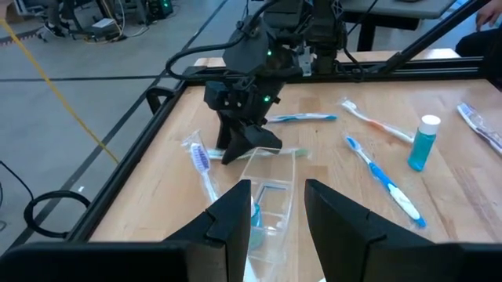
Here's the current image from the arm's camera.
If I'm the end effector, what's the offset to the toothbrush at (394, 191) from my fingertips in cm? Right by 19 cm, then down by 13 cm, then forward by 22 cm.
